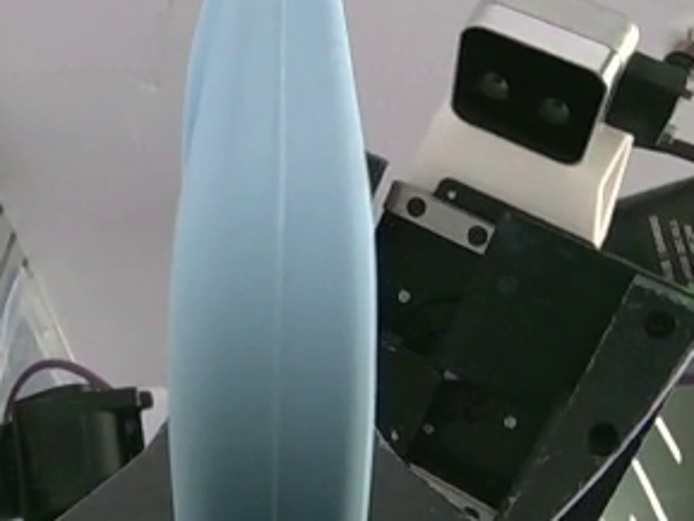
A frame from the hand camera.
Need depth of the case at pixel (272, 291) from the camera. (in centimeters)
~6.6 centimeters
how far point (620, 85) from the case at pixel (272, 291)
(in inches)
~8.1 inches
